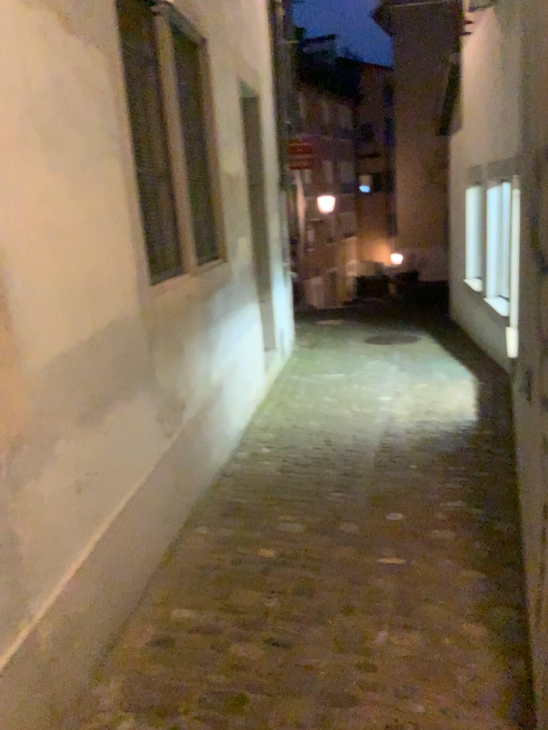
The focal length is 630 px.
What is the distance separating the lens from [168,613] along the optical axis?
2.12m

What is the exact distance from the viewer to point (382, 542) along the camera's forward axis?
8.39 feet

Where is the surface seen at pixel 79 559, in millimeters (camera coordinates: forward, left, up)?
(1818, 560, -564)

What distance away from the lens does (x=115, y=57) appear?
7.87 feet

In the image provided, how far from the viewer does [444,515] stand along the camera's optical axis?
2741 millimetres

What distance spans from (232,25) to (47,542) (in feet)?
14.0

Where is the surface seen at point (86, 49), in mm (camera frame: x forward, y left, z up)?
(2029, 614, 1032)

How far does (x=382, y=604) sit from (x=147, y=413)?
3.72ft

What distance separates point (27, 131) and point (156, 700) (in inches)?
61.2

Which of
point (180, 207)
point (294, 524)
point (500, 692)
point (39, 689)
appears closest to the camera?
point (39, 689)

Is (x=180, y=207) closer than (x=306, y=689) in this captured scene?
No

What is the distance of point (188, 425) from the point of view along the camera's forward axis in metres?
3.09

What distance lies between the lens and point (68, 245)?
185cm

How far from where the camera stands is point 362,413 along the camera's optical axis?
4.45 meters

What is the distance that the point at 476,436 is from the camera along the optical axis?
147 inches

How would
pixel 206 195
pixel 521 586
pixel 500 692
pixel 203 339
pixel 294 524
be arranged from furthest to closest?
pixel 206 195 → pixel 203 339 → pixel 294 524 → pixel 521 586 → pixel 500 692

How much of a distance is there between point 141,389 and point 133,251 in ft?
1.80

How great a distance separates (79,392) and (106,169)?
830mm

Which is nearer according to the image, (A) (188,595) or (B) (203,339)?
(A) (188,595)

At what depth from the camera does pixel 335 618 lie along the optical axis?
2.05m

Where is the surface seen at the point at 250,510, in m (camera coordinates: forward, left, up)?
(2.95, 0.11, -0.68)

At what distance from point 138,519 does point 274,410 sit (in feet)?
7.77

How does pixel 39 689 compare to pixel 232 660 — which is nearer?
pixel 39 689
